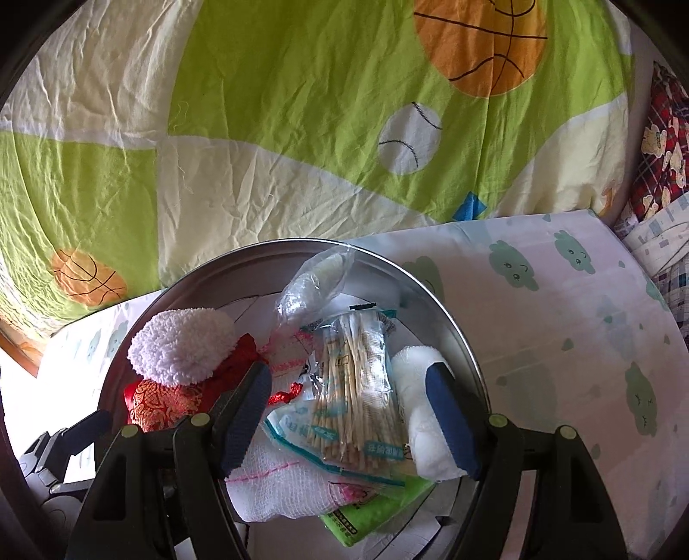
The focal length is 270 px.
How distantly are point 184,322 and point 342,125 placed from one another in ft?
0.643

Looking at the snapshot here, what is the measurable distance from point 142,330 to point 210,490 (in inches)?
5.74

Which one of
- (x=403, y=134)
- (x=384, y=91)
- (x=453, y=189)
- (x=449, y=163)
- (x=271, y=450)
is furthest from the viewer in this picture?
(x=453, y=189)

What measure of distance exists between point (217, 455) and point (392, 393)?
0.089 meters

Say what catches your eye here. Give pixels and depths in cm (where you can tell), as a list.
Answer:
- white roll (422,427): 10.4 cm
- round metal tin (457,328): 11.9 cm
- fluffy pink pouch (185,345): 12.8 cm
- green packet (375,513): 9.7 cm
- crumpled clear plastic bag (310,284)

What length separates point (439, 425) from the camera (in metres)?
0.091

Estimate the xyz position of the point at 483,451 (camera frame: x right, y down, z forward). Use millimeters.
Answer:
(41, 46, 61)

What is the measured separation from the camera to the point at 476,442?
6.4cm

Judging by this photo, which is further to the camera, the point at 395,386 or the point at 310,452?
the point at 395,386

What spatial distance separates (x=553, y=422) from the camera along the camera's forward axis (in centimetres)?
12.5

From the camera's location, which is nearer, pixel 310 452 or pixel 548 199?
pixel 310 452

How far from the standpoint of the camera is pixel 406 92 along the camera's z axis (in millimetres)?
165

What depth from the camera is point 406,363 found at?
0.142 meters

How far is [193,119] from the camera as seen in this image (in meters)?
0.156

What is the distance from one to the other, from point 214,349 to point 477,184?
11.06 inches

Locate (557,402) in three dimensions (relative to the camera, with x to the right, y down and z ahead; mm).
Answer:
(149, 75, 133)

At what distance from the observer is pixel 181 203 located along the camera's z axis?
222 mm

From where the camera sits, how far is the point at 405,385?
128mm
